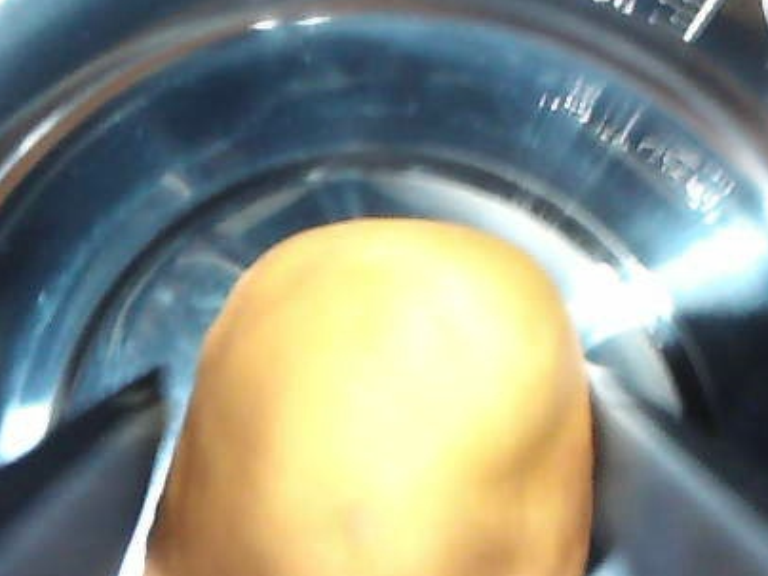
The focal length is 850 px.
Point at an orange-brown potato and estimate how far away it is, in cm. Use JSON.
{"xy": [375, 413], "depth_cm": 9.0}
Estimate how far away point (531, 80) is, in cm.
14.8
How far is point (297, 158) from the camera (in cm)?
16.4
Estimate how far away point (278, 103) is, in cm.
15.7
